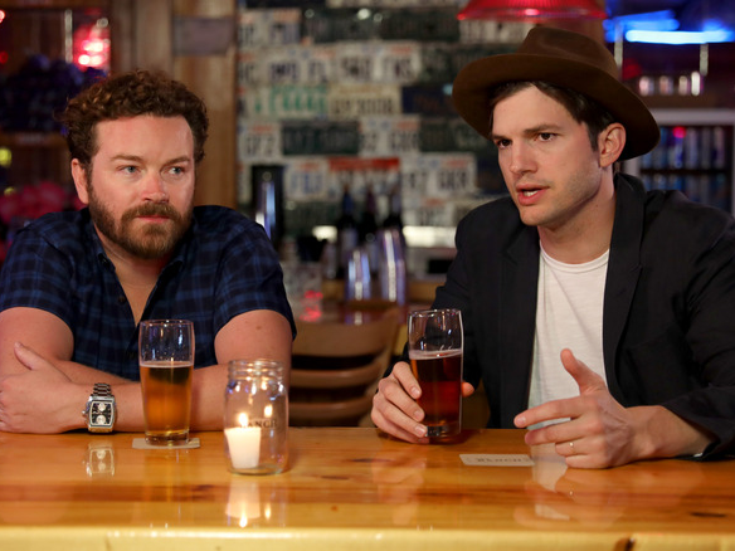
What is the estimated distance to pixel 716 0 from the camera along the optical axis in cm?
740

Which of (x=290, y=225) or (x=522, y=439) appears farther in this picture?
(x=290, y=225)

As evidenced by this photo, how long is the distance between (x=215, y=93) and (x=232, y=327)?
3.46m

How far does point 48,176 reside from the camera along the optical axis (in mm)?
5181

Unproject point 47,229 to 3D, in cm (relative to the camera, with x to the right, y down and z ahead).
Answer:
(-65, -9, 212)

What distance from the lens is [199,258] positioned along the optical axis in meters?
2.14

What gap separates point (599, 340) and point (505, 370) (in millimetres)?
193

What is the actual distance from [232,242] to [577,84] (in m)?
0.75

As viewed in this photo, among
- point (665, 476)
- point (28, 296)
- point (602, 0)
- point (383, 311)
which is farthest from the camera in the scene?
point (602, 0)

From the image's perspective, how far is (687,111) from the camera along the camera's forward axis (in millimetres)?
6812

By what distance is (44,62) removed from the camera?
4.83 metres

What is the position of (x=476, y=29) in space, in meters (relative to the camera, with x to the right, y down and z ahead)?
(0.57, -1.28, 5.56)

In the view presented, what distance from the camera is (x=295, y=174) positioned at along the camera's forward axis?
223 inches

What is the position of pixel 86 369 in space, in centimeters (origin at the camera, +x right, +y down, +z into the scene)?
(-49, 16, 183)

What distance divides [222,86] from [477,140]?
1.36m

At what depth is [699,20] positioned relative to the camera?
739 centimetres

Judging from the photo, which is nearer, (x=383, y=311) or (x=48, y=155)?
(x=383, y=311)

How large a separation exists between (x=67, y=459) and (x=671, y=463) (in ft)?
2.73

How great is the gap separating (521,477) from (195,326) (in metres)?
0.90

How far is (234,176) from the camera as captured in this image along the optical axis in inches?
211

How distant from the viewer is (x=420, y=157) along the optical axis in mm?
5649

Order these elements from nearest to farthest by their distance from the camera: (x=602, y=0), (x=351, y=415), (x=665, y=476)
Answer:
(x=665, y=476) < (x=351, y=415) < (x=602, y=0)

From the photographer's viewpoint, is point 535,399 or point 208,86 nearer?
point 535,399
